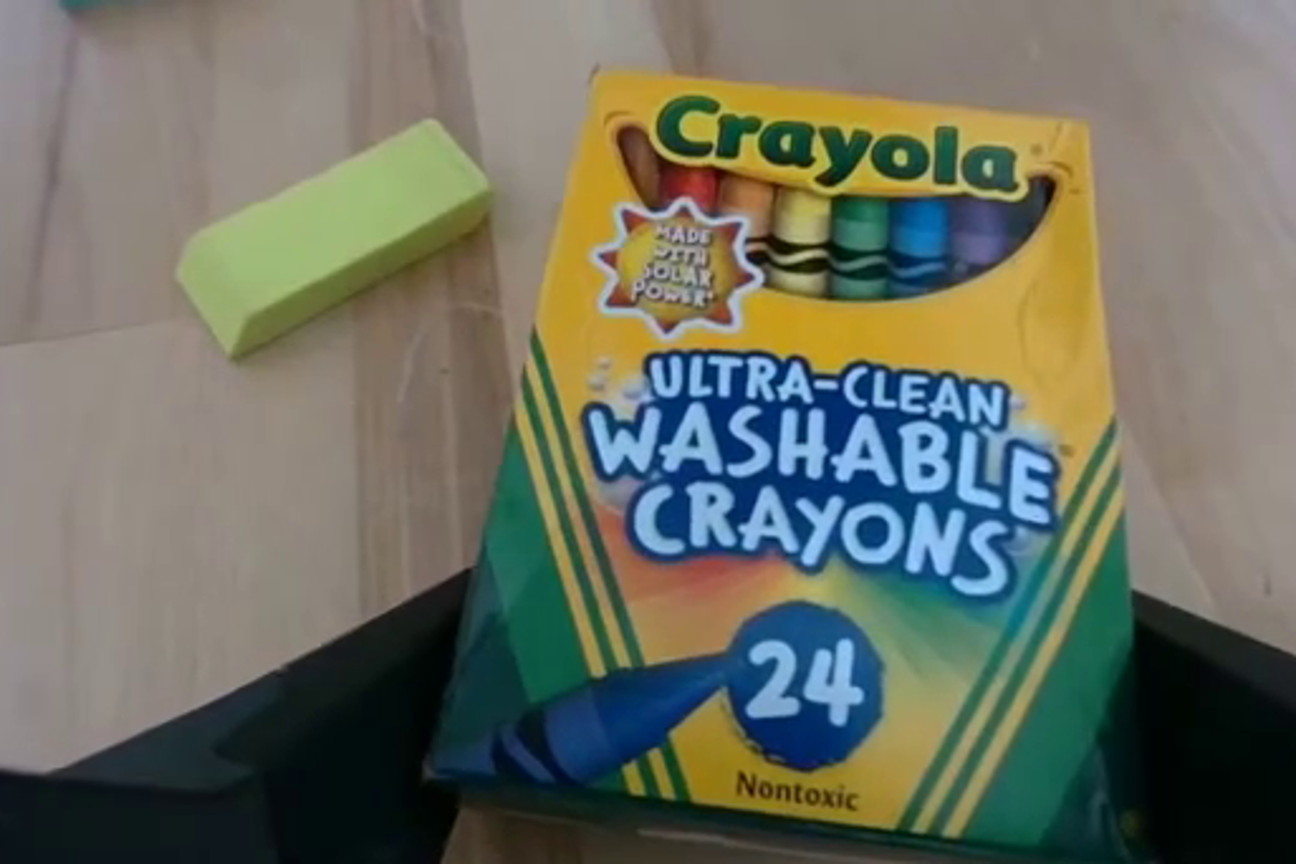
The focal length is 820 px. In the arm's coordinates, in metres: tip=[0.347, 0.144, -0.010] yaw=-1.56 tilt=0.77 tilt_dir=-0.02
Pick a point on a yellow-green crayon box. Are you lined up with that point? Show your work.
Yellow-green crayon box: pixel (799, 630)
Where the gripper would land if lowered straight down: (768, 597)
Offset right in the image ≈ 0.000 m
Offset up in the image ≈ -0.010 m
Image right, in the arm's axes = (cos(yaw), sin(yaw)) = (cos(-1.56), sin(-1.56)) = (0.011, -1.000)
Image up, in the arm's axes = (-sin(yaw), cos(yaw)) = (1.000, 0.011)
Move = offset right * image right + offset up * image up = 0.000 * (0.011, -1.000) + (-0.010) * (1.000, 0.011) = (-0.010, 0.000) m
New position = tip + move = (0.347, 0.144) + (-0.010, 0.000) = (0.337, 0.144) m
Distance to move = sqrt((-0.010)^2 + 0.000^2) = 0.010 m
Lined up (within 0.02 m)? 0.010 < 0.02, so yes
